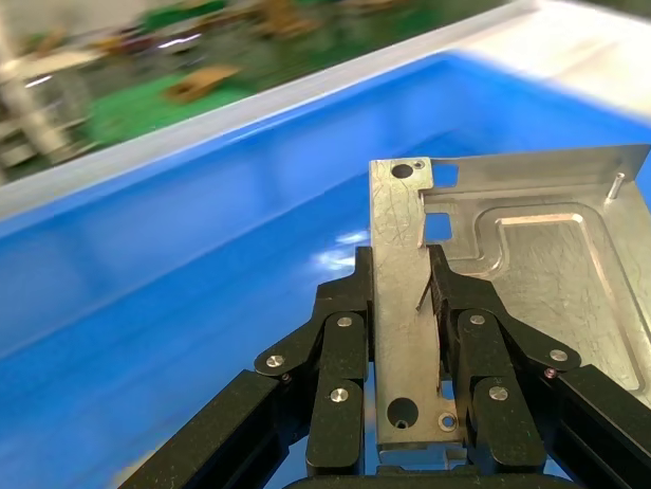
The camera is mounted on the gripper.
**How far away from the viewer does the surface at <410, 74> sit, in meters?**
The depth is 0.382 m.

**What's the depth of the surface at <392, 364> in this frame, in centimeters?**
Close to 13.7 cm.

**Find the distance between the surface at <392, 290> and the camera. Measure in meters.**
About 0.153 m.

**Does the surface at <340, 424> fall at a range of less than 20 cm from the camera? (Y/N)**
Y

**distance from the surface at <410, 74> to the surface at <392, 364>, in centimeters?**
30.7 cm

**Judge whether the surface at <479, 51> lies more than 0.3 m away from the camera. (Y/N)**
Y

